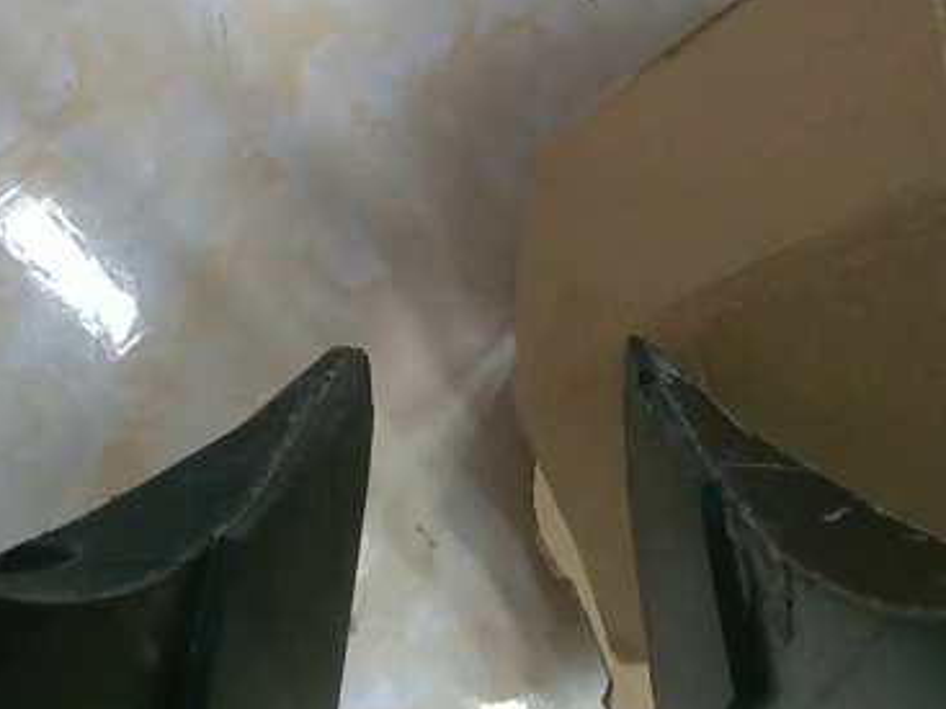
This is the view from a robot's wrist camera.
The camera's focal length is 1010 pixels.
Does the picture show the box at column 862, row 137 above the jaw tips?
yes
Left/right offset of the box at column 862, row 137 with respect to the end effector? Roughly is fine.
right by 5 centimeters
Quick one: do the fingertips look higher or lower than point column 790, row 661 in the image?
higher
